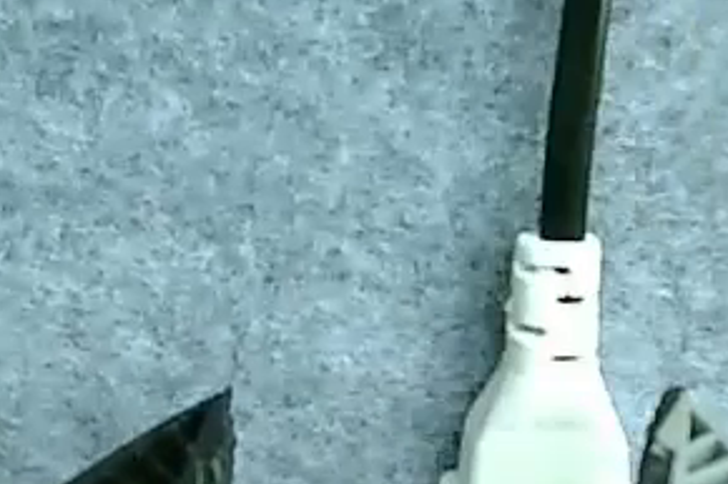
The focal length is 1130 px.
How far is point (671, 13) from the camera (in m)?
0.126
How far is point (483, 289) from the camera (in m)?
0.138
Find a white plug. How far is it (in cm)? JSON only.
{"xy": [540, 482], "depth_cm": 13.5}
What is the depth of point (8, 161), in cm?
13.6
